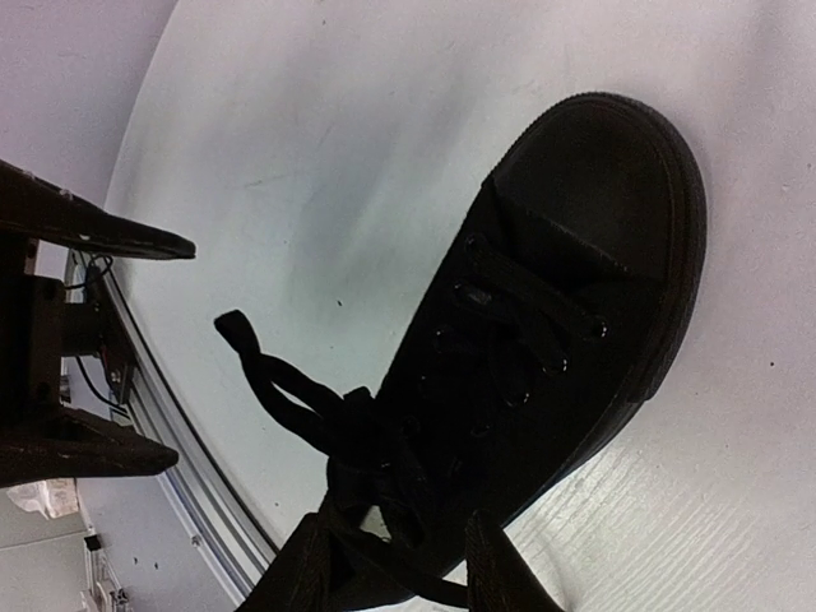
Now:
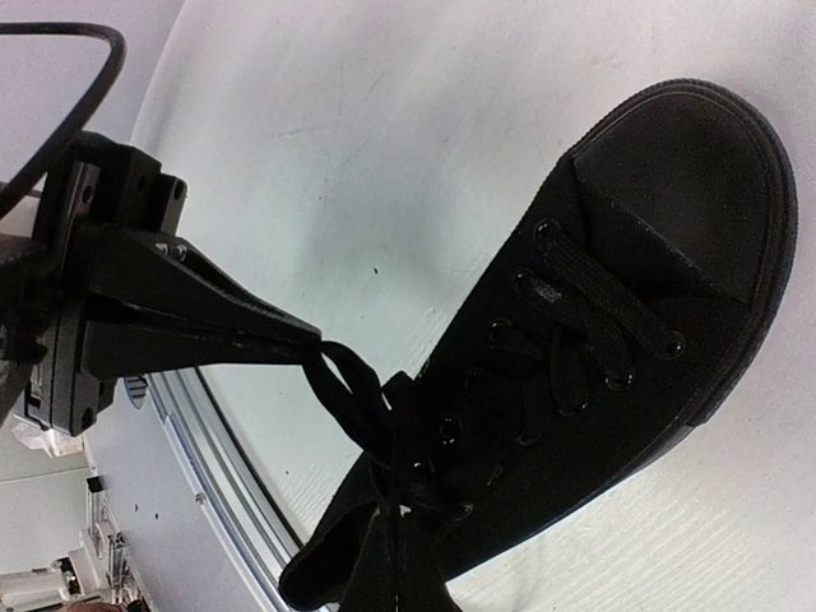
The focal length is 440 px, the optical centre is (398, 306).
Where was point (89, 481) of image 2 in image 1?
[87, 540]
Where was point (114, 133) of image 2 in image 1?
[88, 195]
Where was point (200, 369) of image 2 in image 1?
[186, 414]
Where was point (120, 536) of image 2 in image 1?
[122, 592]
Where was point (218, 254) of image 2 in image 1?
[196, 303]
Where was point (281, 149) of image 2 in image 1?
[246, 200]
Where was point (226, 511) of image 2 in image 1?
[223, 551]
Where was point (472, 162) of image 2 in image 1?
[416, 195]
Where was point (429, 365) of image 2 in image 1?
[388, 377]
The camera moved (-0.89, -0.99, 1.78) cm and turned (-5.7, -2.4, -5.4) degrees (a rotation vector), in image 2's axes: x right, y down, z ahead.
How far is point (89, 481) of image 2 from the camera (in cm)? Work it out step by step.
In image 1: (87, 540)
Lens distortion: too large to triangulate
Depth ≈ 60.7 cm
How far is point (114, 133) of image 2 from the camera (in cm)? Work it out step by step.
In image 1: (88, 195)
Lens distortion: too large to triangulate
Depth ≈ 47.5 cm
